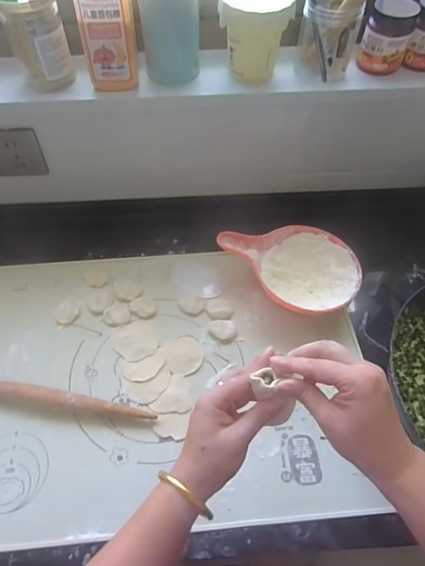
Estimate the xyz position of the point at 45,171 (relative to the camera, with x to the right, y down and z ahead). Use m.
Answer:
(-0.300, -0.199, 0.716)

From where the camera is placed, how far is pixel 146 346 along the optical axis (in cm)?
62.1

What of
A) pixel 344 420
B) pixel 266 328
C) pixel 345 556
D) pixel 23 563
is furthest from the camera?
pixel 345 556

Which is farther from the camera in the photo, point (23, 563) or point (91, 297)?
point (91, 297)

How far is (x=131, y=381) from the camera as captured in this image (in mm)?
587

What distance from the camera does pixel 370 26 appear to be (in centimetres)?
62.6

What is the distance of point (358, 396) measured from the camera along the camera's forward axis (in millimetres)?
288

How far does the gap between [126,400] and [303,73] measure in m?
0.588

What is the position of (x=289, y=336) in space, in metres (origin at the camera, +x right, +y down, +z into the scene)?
(0.124, 0.088, 0.637)

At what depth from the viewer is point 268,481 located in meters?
0.509

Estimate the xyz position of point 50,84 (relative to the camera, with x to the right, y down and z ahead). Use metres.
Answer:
(-0.248, -0.303, 0.615)

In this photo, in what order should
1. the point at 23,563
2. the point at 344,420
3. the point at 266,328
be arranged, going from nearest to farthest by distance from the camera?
the point at 344,420 < the point at 23,563 < the point at 266,328

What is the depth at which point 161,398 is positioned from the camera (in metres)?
0.568

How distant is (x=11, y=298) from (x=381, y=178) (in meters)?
0.739

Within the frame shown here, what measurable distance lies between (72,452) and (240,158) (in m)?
0.662

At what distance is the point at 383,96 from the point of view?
28.51 inches

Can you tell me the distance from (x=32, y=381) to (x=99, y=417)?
121mm

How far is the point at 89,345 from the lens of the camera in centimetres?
62.3

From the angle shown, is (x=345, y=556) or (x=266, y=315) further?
(x=345, y=556)

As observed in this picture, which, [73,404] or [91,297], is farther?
[91,297]

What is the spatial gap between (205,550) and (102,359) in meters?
0.301

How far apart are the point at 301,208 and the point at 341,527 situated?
0.780 meters

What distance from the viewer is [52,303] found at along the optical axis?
0.666 metres
